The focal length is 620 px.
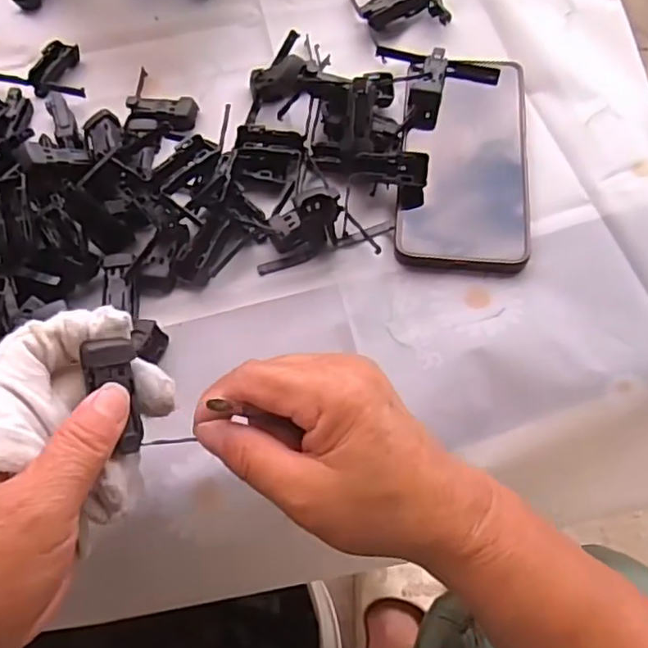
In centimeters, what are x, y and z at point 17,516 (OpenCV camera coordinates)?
(-10.4, 6.5, 20.5)

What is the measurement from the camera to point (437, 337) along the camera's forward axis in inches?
13.75

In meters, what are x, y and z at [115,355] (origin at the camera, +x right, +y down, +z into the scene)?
(-0.088, 0.013, 0.256)

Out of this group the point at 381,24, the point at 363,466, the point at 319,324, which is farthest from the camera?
the point at 381,24

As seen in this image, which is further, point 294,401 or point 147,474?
point 147,474

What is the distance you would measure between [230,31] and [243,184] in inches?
6.27

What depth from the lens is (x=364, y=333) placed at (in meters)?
0.349

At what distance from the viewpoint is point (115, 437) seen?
0.241m

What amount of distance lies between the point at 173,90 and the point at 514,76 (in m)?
0.239

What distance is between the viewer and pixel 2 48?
1.534 feet

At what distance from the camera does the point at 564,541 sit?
26.6cm

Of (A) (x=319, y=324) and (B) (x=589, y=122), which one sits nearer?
(A) (x=319, y=324)

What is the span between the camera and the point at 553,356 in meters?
0.331

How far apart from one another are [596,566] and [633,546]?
623 millimetres

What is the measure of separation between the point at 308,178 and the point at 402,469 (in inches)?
8.76

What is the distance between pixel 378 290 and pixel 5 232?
0.704ft

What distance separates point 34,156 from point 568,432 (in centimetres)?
33.7

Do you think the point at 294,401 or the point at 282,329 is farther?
the point at 282,329

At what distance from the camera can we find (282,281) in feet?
1.214

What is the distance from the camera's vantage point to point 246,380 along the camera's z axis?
0.251 m

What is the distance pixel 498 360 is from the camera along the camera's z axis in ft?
1.105

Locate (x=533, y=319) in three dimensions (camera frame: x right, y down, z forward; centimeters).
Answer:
(11.5, -0.3, 35.1)

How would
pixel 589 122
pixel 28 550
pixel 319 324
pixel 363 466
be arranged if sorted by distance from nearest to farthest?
pixel 28 550
pixel 363 466
pixel 319 324
pixel 589 122
